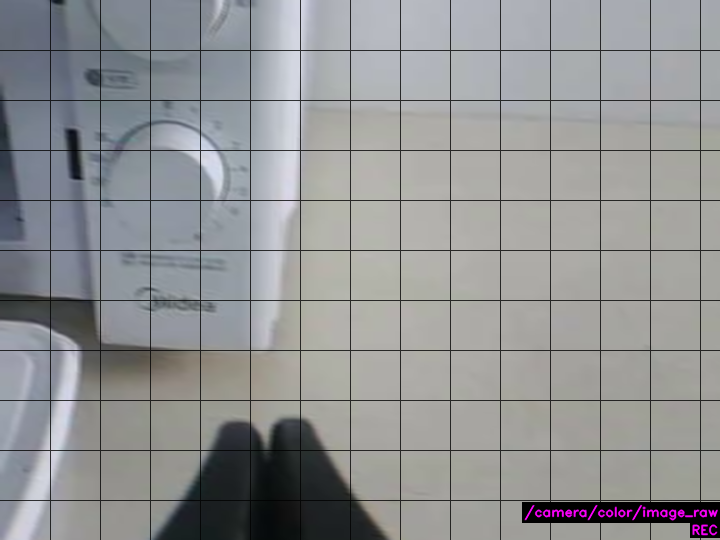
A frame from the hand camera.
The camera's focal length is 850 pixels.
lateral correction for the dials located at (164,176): 4cm left
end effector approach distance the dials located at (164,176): 21cm
